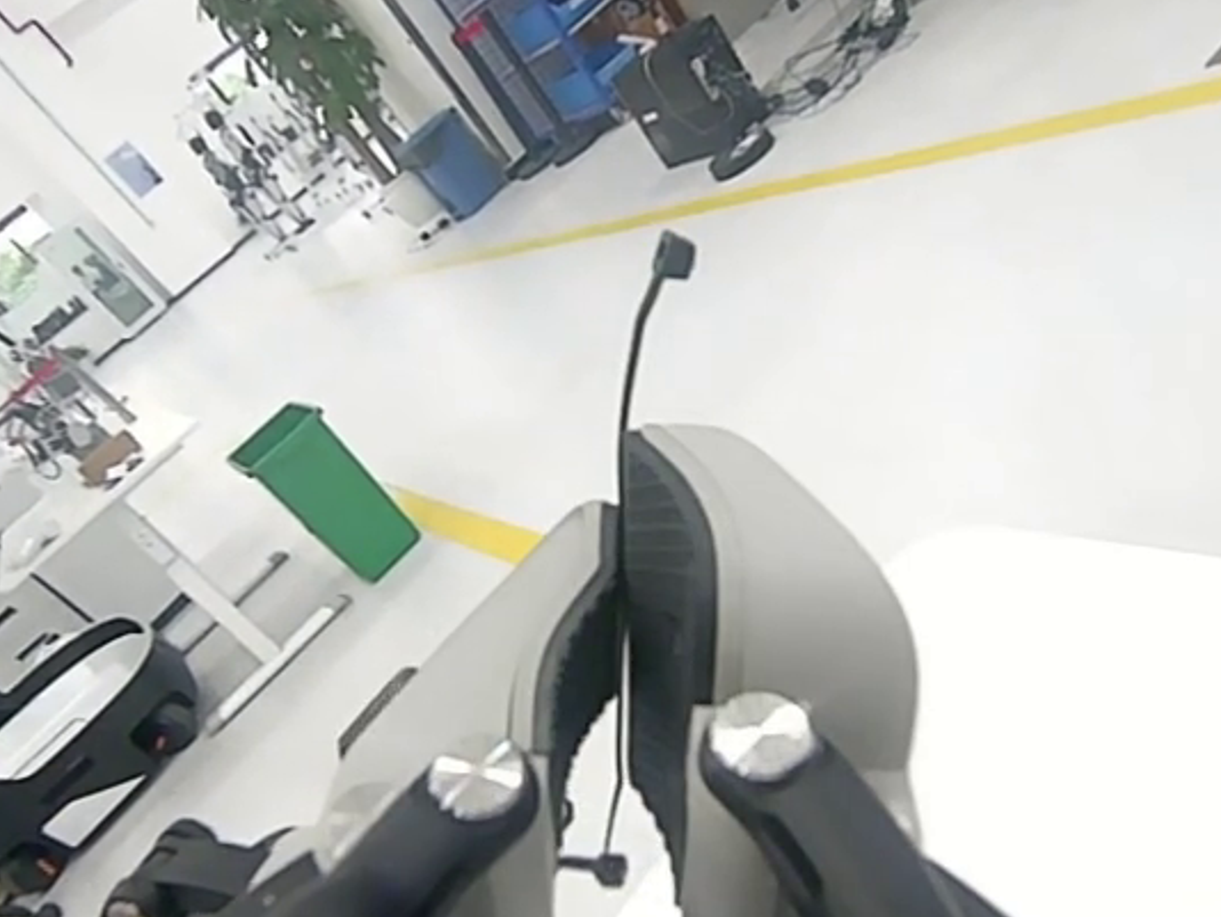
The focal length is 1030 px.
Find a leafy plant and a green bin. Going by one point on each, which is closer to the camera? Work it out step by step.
Leafy plant: at (300, 40), depth: about 515.9 cm
Green bin: at (300, 458), depth: about 257.1 cm
Comparison: 257.1 < 515.9
Answer: green bin
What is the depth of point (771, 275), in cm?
272.5
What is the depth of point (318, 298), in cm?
576.5
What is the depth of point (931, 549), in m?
0.556
